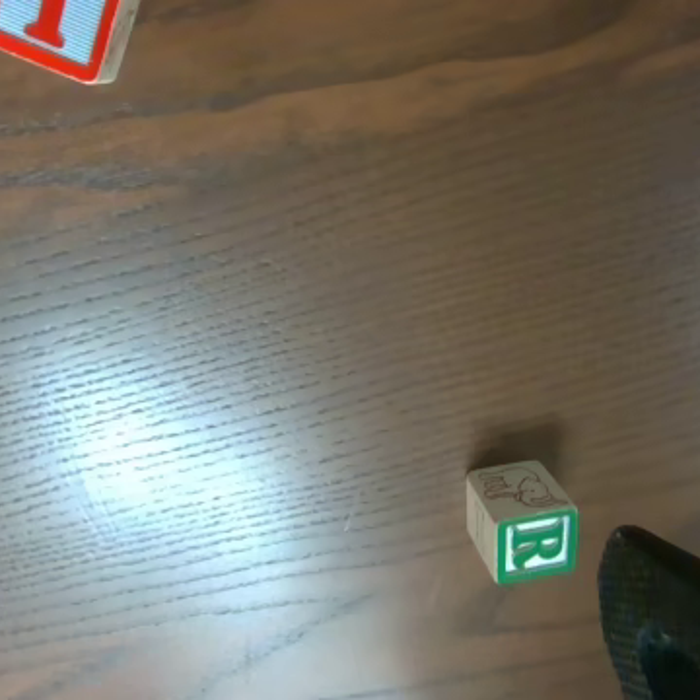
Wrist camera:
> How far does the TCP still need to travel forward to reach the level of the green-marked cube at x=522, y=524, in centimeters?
10.3
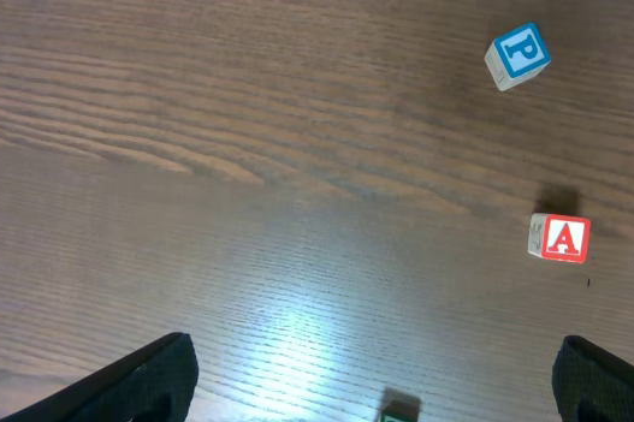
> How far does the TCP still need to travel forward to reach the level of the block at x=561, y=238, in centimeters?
15.7
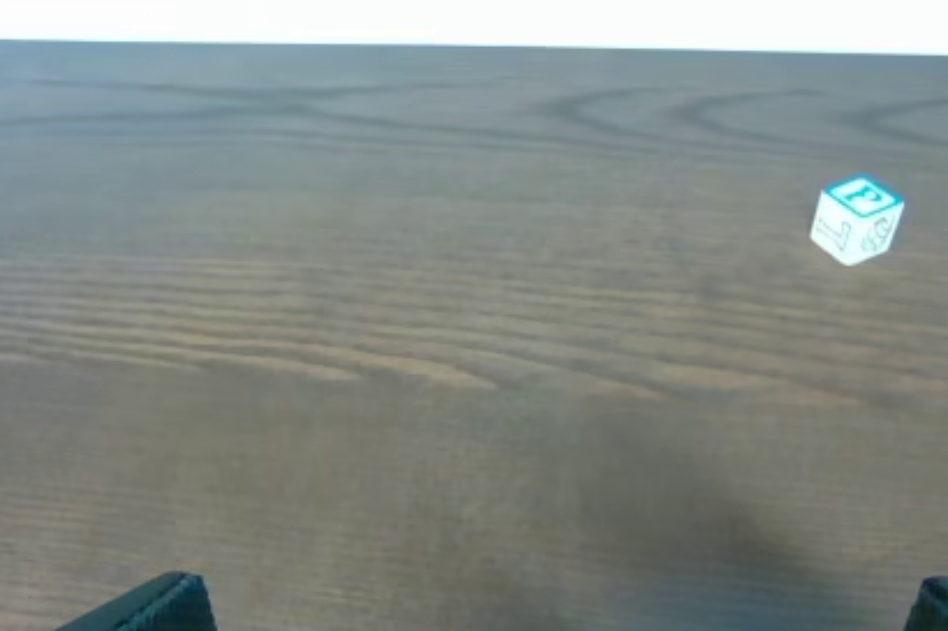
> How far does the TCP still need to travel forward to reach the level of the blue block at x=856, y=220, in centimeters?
28.7
